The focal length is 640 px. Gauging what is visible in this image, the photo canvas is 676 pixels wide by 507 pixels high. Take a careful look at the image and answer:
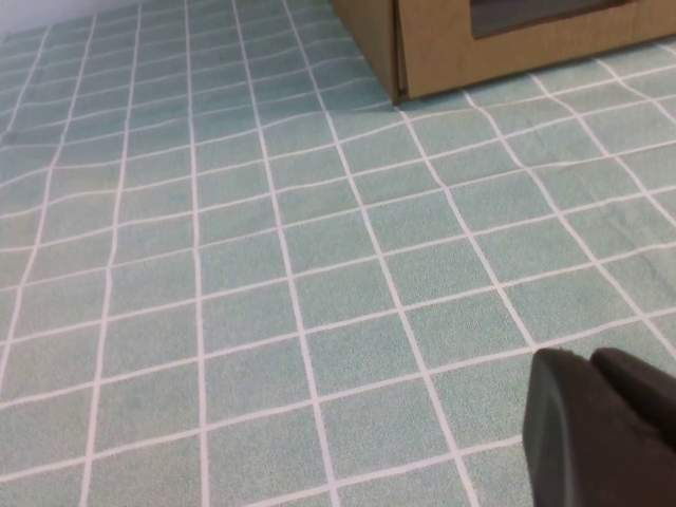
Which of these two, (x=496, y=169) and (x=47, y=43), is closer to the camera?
(x=496, y=169)

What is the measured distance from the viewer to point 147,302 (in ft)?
1.07

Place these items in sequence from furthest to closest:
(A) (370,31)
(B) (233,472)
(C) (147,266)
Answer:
(A) (370,31)
(C) (147,266)
(B) (233,472)

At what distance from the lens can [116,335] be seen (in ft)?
1.03

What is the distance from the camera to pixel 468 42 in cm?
41.4

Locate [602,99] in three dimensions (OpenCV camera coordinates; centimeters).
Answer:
(17.1, -10.2, 40.7)

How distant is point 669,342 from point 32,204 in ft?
1.20

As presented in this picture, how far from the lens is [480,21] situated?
411 mm

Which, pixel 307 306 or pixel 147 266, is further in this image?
pixel 147 266

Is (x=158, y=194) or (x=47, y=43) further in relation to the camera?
(x=47, y=43)

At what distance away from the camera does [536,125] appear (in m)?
0.40

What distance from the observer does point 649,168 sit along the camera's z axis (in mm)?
351

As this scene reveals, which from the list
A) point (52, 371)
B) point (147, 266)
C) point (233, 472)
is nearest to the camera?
point (233, 472)

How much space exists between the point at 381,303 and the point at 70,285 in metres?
0.17

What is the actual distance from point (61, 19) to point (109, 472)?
1.823 ft

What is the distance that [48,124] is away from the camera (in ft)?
1.61

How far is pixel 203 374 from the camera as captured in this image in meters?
0.29

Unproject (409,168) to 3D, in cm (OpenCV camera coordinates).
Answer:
(4.7, -5.6, 38.3)

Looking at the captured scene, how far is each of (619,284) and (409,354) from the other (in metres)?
0.10

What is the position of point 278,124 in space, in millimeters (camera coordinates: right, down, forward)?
(-37, -96, 443)

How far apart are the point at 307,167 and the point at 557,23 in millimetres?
189

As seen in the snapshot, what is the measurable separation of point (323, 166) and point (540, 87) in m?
0.16

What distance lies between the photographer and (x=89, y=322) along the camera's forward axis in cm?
32.2
